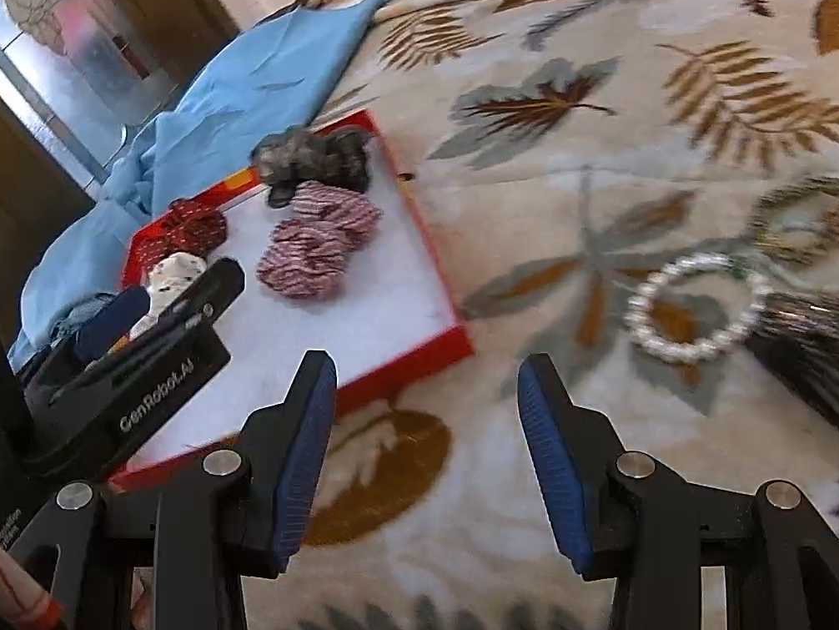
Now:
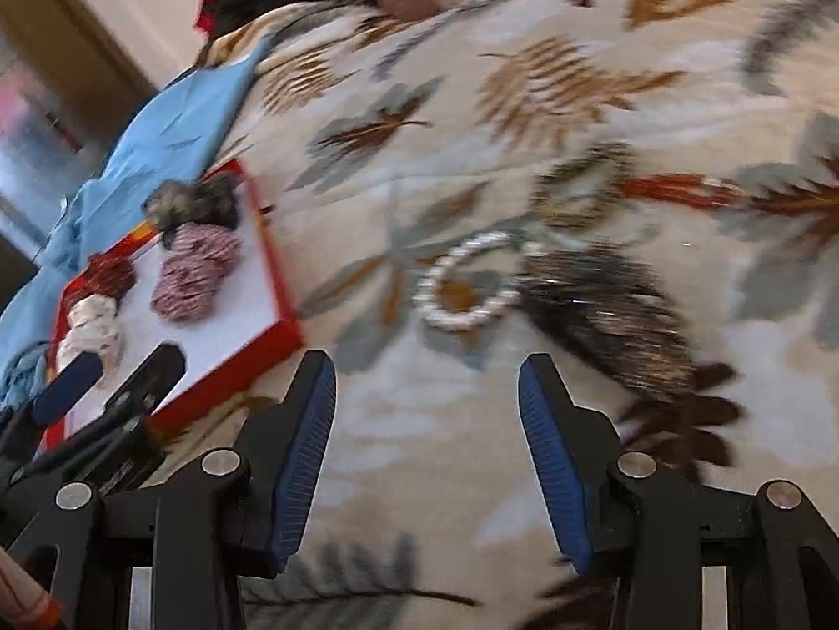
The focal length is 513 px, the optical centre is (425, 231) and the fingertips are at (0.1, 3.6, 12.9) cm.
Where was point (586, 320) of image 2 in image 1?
[836, 374]
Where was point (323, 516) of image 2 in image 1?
[503, 569]
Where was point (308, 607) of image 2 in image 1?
out of view
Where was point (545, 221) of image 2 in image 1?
[764, 250]
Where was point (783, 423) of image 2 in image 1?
out of view
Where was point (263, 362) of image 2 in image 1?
[421, 370]
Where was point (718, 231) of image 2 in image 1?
out of view
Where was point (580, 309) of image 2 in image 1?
[831, 363]
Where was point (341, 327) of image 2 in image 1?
[526, 338]
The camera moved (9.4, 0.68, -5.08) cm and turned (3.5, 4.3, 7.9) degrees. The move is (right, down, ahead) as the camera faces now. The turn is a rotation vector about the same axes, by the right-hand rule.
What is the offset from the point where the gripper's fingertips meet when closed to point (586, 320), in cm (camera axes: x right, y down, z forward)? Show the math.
Match in image 1: (836, 374)
Lens distortion: too large to triangulate
Estimated depth ~ 19.7 cm
Right of the camera ~ 6.5 cm
Down from the camera ~ 3.6 cm
From the fingertips = (right, down, depth) - fingertips = (6.5, 3.6, 19.7) - (0.1, 3.6, 12.9) = (6.4, 0.0, 6.8) cm
Between the fingers? no
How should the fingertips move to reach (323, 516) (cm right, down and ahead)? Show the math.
Match in image 1: (503, 569)
Lens distortion: too large to triangulate
Estimated depth ~ 22.6 cm
Right of the camera ~ -5.1 cm
Down from the camera ~ 14.3 cm
From the fingertips = (right, down, depth) - fingertips = (-5.1, 14.3, 22.6) - (0.1, 3.6, 12.9) = (-5.2, 10.7, 9.7) cm
Between the fingers? no
